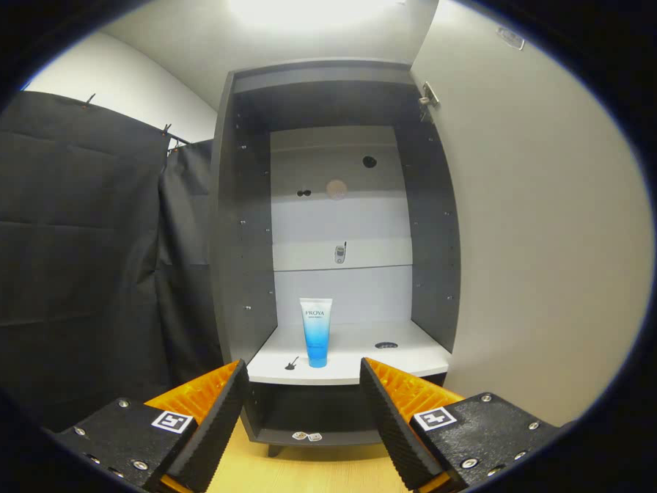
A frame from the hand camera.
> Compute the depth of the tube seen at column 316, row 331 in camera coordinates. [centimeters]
34.2 cm
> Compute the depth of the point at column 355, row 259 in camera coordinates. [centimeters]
58.8 cm
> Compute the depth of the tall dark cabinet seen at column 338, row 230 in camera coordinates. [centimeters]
59.9 cm
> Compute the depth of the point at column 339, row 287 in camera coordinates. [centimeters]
58.2 cm
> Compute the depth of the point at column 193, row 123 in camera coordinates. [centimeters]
171.3 cm
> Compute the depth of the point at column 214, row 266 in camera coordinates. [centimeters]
29.4 cm
